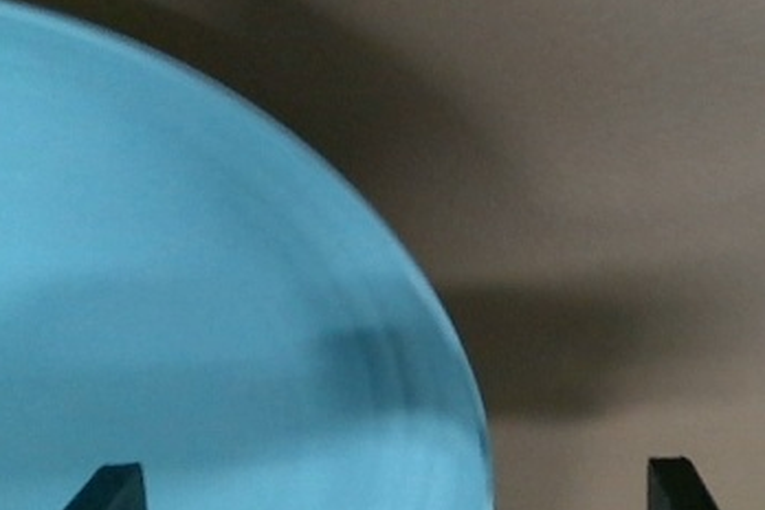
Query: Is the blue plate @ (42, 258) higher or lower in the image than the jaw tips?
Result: Higher.
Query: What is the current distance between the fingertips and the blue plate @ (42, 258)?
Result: 0.084 meters.
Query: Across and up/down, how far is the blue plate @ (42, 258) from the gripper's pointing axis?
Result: 0.073 meters left and 0.039 meters up.
